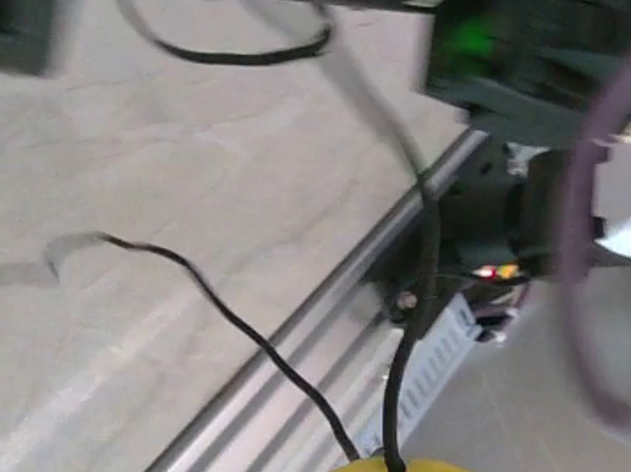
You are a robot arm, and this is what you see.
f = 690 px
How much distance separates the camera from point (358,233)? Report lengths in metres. 0.47 metres
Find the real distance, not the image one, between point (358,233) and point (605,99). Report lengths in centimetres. 28 centimetres
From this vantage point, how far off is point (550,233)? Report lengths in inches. 17 inches
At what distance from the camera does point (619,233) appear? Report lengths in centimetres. 40 centimetres
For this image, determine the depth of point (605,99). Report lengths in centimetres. 20 centimetres
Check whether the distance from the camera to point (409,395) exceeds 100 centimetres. no
